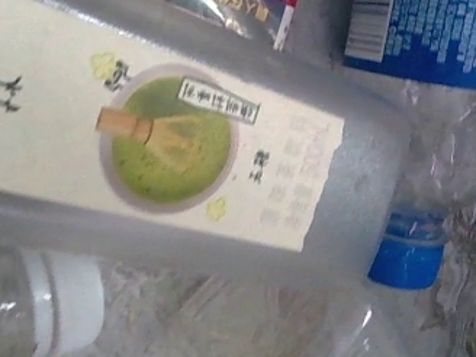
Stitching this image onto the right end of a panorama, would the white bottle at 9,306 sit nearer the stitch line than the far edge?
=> yes
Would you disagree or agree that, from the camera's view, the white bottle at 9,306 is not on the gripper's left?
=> disagree
